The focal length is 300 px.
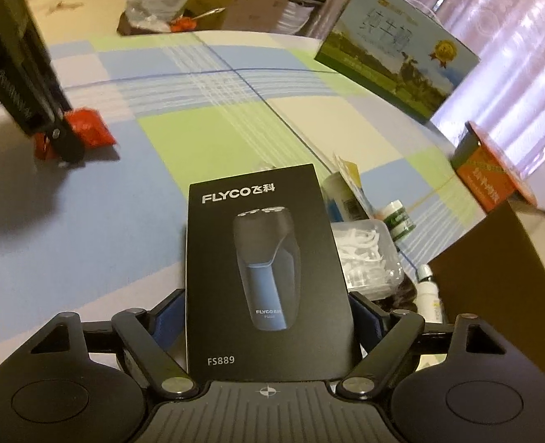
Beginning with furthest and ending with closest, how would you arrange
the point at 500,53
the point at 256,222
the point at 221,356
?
the point at 500,53, the point at 256,222, the point at 221,356

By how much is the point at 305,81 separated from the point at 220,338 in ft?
1.392

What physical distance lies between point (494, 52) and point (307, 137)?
1.305 m

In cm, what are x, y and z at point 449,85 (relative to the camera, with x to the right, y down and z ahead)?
(34.8, -26.6, 49.1)

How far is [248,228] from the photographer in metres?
0.153

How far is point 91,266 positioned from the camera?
15.9cm

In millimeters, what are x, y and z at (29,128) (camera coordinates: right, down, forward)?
(-129, -50, 121)

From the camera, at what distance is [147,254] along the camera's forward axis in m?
0.181

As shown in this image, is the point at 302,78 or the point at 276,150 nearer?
the point at 276,150

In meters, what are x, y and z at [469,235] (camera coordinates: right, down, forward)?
(0.186, 0.013, 0.249)

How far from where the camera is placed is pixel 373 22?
17.52 inches

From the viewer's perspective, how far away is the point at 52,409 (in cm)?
3.9

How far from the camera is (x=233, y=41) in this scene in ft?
1.435

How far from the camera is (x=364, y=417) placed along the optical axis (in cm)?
4.7

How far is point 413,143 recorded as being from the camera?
1.585 ft

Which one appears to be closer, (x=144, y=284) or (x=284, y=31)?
(x=144, y=284)

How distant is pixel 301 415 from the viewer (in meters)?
0.049

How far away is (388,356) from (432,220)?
1.125 ft

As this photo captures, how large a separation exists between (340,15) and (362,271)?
477 millimetres

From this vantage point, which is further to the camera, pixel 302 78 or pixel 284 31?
pixel 284 31

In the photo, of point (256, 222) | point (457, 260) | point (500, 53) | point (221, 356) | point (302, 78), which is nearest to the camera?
point (221, 356)

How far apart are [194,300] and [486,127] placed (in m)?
1.462

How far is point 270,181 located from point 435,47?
0.506 meters
